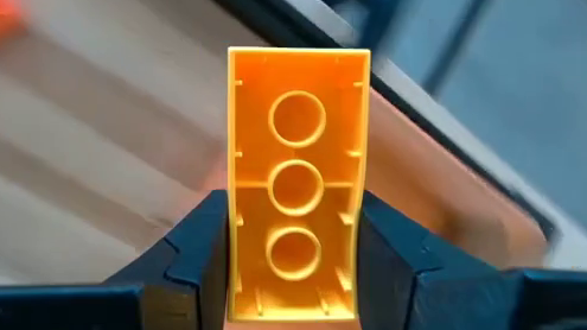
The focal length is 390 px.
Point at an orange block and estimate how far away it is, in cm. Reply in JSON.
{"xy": [299, 88], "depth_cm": 8.7}
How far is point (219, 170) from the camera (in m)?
0.235
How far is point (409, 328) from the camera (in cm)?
6.4
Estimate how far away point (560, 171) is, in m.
1.485
